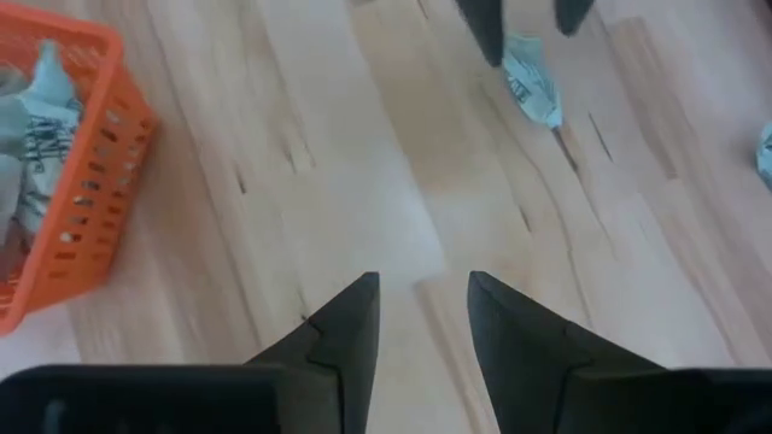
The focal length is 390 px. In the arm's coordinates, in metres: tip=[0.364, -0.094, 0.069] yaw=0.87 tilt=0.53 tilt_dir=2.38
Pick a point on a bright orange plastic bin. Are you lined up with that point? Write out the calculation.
Bright orange plastic bin: at (68, 169)
Spot straight below the gripper: (402, 287)
Error right in the image: about -0.119 m
Error up in the image: about 0.039 m
Image right, in the arm's axes = (cos(yaw), sin(yaw)) = (cos(0.87), sin(0.87)) = (0.645, 0.764)
Image up, in the arm's axes = (-sin(yaw), cos(yaw)) = (-0.764, 0.645)
Move = error right * image right + error up * image up = -0.119 * (0.645, 0.764) + 0.039 * (-0.764, 0.645) = (-0.107, -0.066) m
Target = tip + move = (0.364, -0.094) + (-0.107, -0.066) = (0.257, -0.160) m
Length of the move = sqrt((-0.107)^2 + (-0.066)^2) = 0.126 m
Lined up (within 0.02 m)? 0.126 >= 0.02, so no
